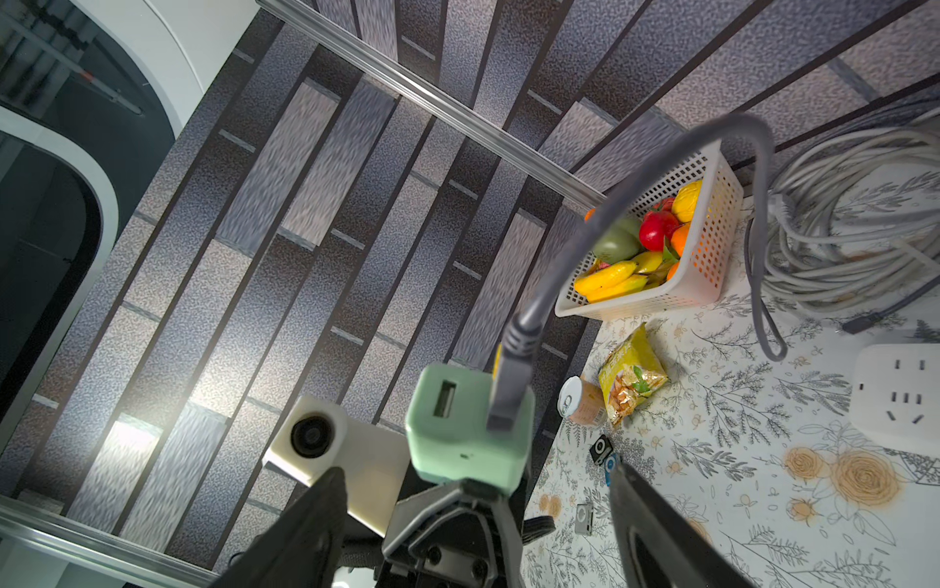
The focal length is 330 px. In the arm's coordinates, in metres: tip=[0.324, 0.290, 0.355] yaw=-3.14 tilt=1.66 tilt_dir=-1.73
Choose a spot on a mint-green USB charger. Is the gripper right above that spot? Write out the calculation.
Mint-green USB charger: at (455, 450)
Spot straight below the gripper: below the image
Offset right in the image ≈ 0.000 m
Offset up in the image ≈ 0.010 m
Image right, in the arm's axes = (cos(yaw), sin(yaw)) = (cos(-3.14), sin(-3.14)) = (-1.000, -0.002)
Image up, in the arm's axes = (-sin(yaw), cos(yaw)) = (0.002, -1.000)
Move = offset right × image right + offset up × image up = 0.000 × (-1.000, -0.002) + 0.010 × (0.002, -1.000) = (0.000, -0.010) m
Goal = tip + move = (0.324, 0.290) + (0.000, -0.010) = (0.324, 0.280) m
Distance to move = √(0.000² + (-0.010)²) = 0.010 m
Lined up (within 0.02 m)? 0.010 < 0.02, so yes
